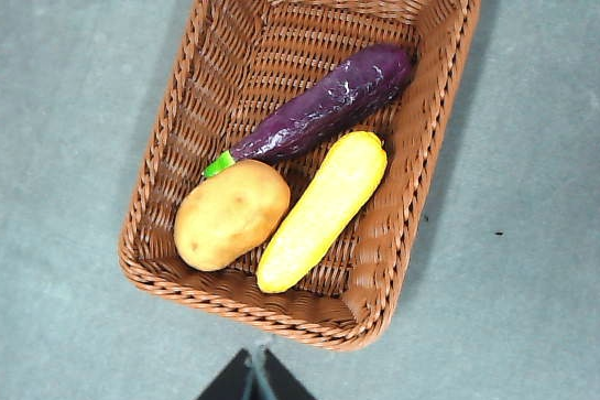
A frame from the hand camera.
**Question:** Which way must the green cap located at (219, 164) move to reach the yellow corn cob, left or right?
**Answer:** right

**Question:** Based on the image, is the yellow corn cob less than 2 centimetres across? Answer yes or no.
**Answer:** no

**Question:** is the tan potato too wide for a gripper opening of 10 centimetres? Answer yes or no.
**Answer:** no

**Question:** In the wrist camera image, does the yellow corn cob need to be moved right or left to be at the tan potato?
**Answer:** left

